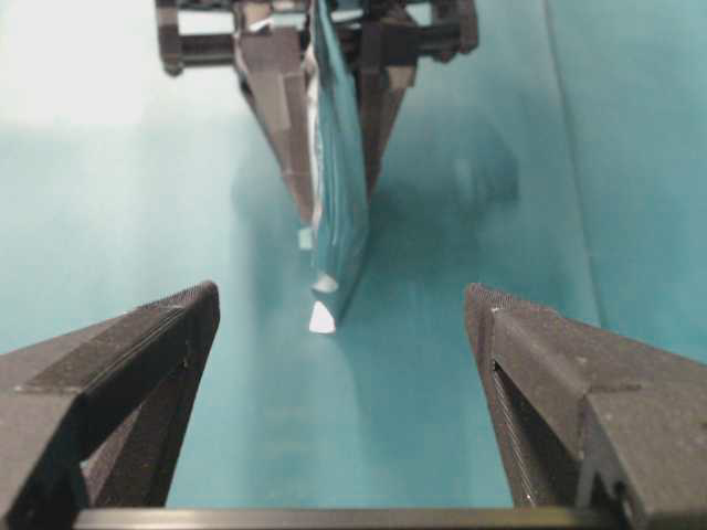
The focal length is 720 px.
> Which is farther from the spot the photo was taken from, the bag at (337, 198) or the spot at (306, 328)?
the spot at (306, 328)
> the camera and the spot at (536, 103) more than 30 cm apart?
yes
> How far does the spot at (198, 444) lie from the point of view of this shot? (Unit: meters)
It's roughly 0.356 m from the lens.
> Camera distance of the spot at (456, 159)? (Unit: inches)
Somewhere near 16.3 in.
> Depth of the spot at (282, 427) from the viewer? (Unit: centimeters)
Roughly 36.1 cm from the viewpoint.
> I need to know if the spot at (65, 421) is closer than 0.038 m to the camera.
no
